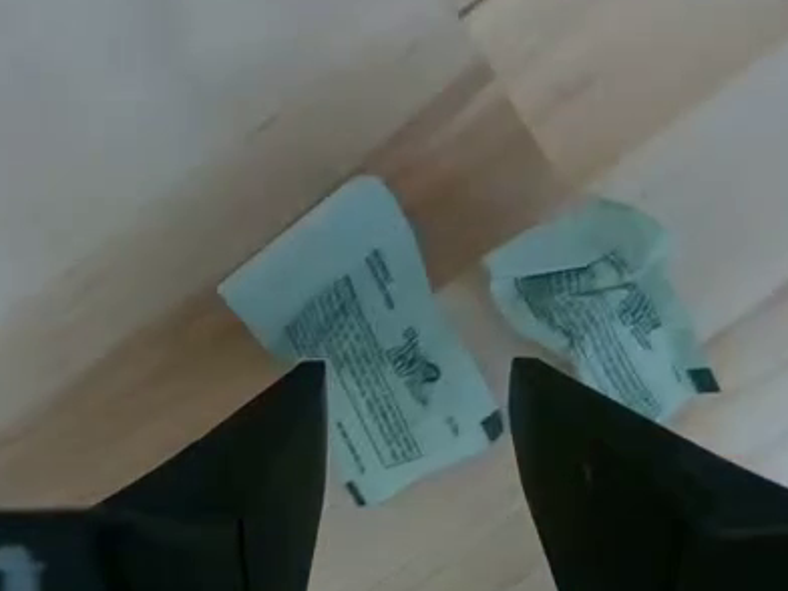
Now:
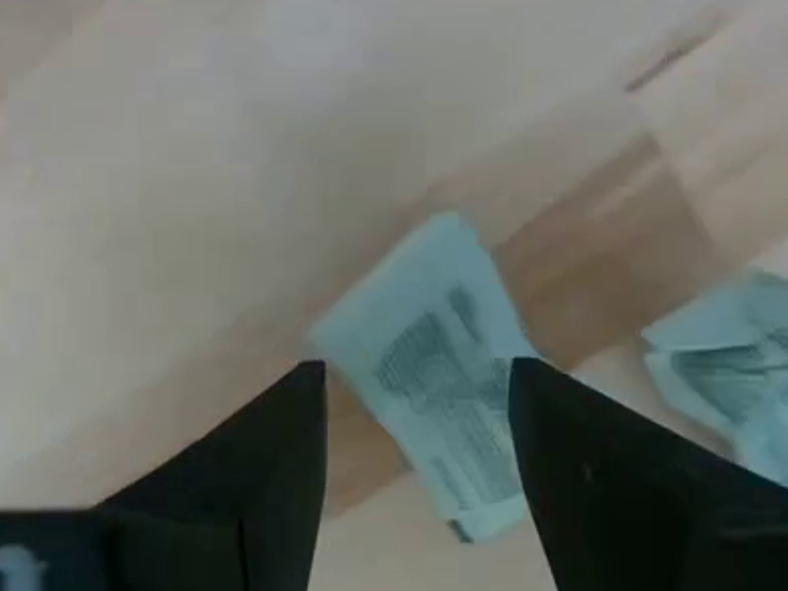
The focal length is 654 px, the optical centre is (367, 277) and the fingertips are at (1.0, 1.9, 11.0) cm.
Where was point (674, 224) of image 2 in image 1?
[513, 148]
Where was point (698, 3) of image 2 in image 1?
out of view
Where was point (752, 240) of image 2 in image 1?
[587, 164]
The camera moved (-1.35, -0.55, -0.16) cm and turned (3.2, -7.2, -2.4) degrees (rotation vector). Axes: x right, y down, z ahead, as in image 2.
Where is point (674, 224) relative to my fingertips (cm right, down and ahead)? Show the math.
Match in image 1: (513, 148)
Lens distortion: small
Corrected for the turn = (513, 148) rotated by (-3.2, 7.2, 2.4) degrees = (605, 190)
Shift in x = 605 - 674 = -69 px
Pixels from centre = 605 - 367 = 238 px
Depth = (focal length · move right - pixels from centre · move ahead) / shift = (654 · (-1.35) - 238 · (-0.16)) / (-69) = (-882.9 - (-38.08)) / (-69) = -844.82 / (-69) = 12.2 cm
Right of the camera = (x - centre x) · depth / focal length = (674 - 367) · 12.2 / 654 = 5.7 cm
Down from the camera = (y - centre y) · depth / focal length = (224 - 277) · 12.2 / 654 = -1.0 cm
Offset = (right, down, depth) - fingertips = (5.7, -1.0, 12.2) - (1.0, 1.9, 11.0) = (4.7, -2.9, 1.2) cm
If I closed now, would that point be between the fingertips? no
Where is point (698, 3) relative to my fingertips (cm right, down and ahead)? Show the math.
Match in image 1: out of view, so can't triangulate
Depth ≈ 11.0 cm
Right of the camera = (x - centre x) · depth / focal length = (698 - 367) · 11.0 / 654 = 5.6 cm
Down from the camera = (y - centre y) · depth / focal length = (3 - 277) · 11.0 / 654 = -4.6 cm
Offset = (right, down, depth) - fingertips = (5.6, -4.6, 11.0) - (1.0, 1.9, 11.0) = (4.6, -6.5, 0.0) cm
If I closed now, would that point be between the fingertips? no
